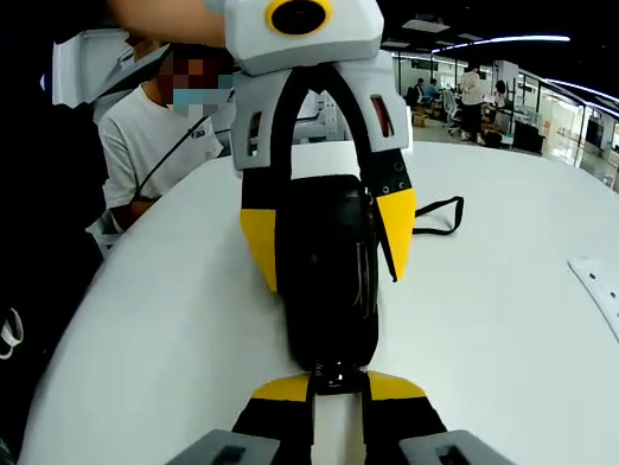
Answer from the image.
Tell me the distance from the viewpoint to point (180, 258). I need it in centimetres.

23.6 cm

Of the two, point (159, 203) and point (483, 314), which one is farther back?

point (159, 203)

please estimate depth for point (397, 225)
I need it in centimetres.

12.1 cm

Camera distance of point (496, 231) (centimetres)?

20.7 cm

